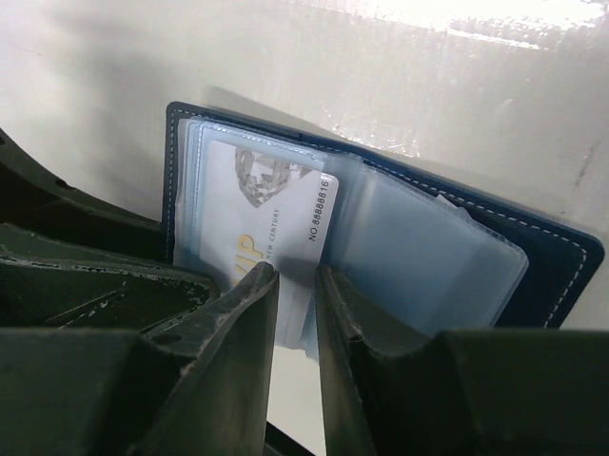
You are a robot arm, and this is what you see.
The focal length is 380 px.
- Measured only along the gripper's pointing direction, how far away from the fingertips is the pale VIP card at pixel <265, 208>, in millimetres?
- 18mm
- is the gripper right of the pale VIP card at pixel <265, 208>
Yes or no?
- Yes
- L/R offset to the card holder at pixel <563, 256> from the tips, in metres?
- Right by 0.082m
